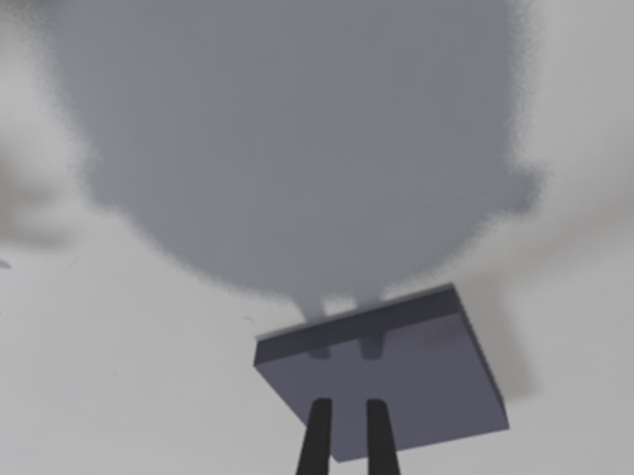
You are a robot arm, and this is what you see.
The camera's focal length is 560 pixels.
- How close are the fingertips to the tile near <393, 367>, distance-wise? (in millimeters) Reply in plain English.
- The tile near <393, 367> is located 16 mm from the end effector's fingertips.
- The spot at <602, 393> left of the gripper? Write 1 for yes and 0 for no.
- 0
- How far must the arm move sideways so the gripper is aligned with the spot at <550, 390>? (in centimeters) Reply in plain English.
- Compared with the fingertips, the spot at <550, 390> sits off to the side by 5.8 cm right.
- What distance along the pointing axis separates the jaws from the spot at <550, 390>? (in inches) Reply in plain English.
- The approach depth from the fingertips to the spot at <550, 390> is about 1.0 in.
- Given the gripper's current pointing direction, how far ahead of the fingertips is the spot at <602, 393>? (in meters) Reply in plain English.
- In the gripper's forward direction, the gap from the tips to the spot at <602, 393> measures 0.025 m.
